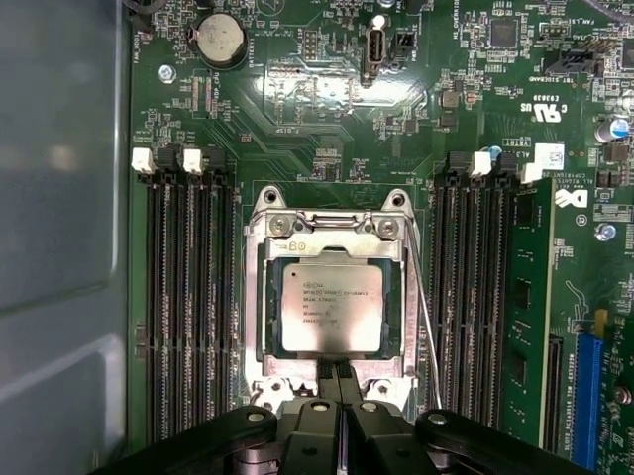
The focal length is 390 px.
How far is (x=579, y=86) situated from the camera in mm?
173

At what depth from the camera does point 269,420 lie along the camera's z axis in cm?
10.6

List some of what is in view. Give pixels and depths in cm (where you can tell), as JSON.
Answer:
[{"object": "thin wire lever", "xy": [429, 331]}, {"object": "cpu", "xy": [332, 307], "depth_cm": 16.8}, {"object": "green motherboard", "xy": [327, 129], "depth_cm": 17.3}]

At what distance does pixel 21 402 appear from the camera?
0.391ft

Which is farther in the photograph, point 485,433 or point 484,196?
point 484,196

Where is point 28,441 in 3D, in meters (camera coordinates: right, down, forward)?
(-0.092, 0.063, 0.125)

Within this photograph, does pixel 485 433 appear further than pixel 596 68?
No

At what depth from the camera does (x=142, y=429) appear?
0.582ft

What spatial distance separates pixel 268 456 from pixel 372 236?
0.316ft

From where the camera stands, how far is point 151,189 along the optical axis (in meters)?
0.169

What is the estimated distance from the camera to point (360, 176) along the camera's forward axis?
17.4cm

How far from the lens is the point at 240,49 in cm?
16.7

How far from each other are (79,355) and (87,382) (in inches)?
0.63

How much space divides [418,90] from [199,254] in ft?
0.397

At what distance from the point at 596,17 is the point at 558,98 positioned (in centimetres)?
3.9

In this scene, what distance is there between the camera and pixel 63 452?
5.62 inches

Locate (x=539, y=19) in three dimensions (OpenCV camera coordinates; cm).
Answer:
(9.9, -10.0, 17.2)
